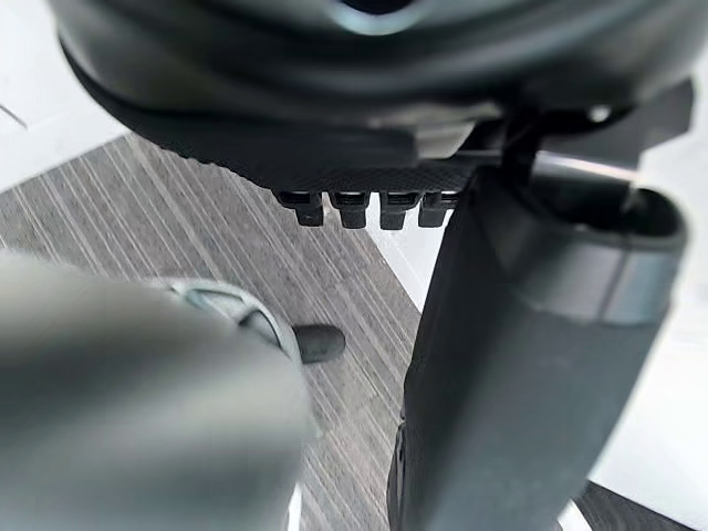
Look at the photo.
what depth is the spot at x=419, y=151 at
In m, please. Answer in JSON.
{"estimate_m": 0.056}
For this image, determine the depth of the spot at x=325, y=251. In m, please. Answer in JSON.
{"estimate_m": 0.602}
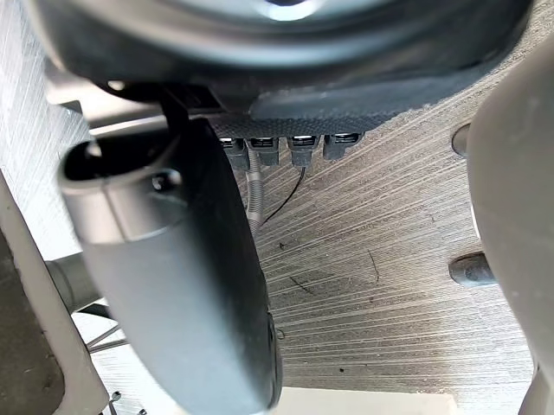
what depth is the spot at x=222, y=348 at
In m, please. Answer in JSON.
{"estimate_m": 0.069}
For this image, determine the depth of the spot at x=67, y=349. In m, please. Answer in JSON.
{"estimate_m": 0.233}
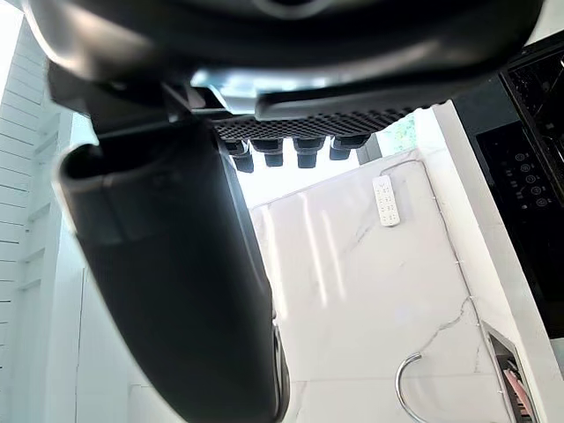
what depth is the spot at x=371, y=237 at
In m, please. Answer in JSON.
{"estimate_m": 1.139}
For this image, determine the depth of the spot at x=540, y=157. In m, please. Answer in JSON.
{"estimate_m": 0.530}
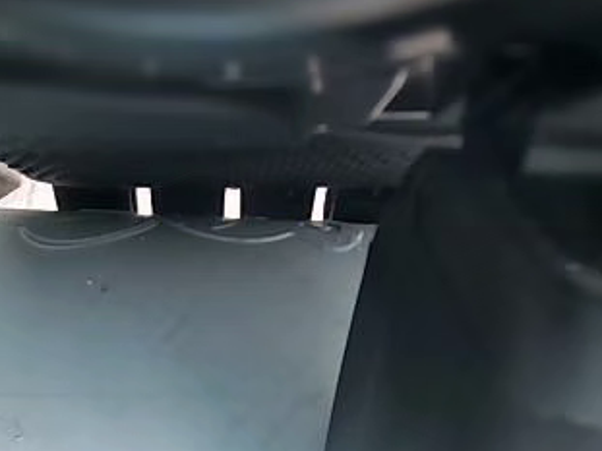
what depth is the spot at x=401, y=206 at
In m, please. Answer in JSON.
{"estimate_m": 0.058}
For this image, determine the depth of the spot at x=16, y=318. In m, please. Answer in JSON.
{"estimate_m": 0.073}
